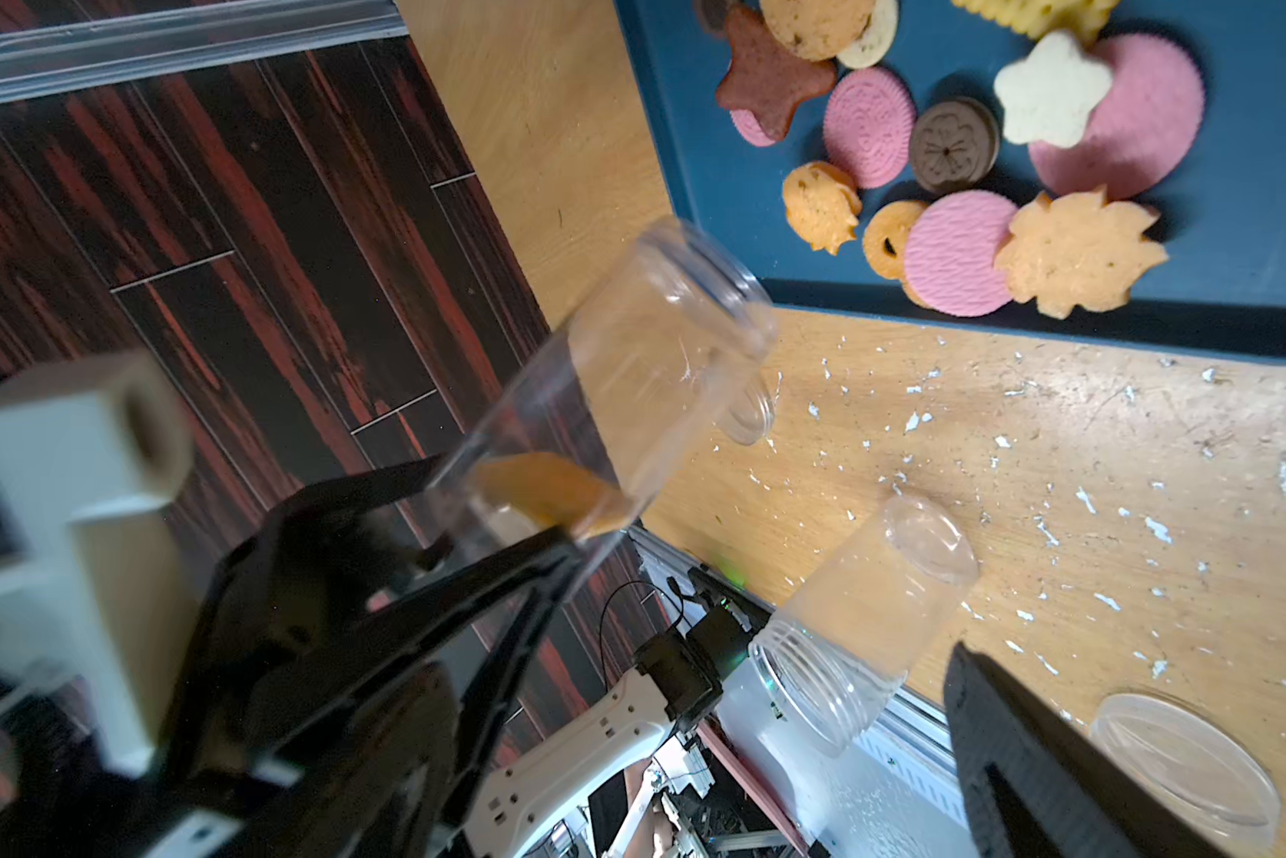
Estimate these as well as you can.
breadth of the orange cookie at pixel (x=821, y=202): 3.9 cm
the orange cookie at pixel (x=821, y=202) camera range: 23.2 cm
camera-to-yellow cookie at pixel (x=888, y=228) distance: 22.2 cm
